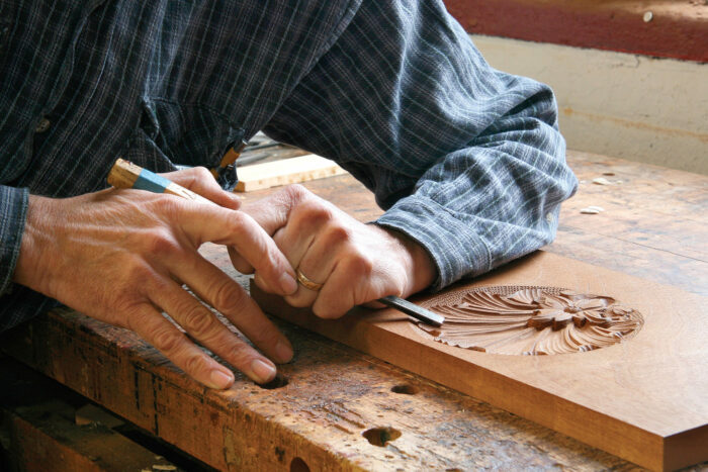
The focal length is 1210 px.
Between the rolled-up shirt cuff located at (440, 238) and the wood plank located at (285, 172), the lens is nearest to the rolled-up shirt cuff.
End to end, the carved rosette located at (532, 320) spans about 14.0 centimeters.
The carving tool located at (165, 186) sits 74.7 centimeters from the camera.
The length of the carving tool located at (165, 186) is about 22.6 centimeters.
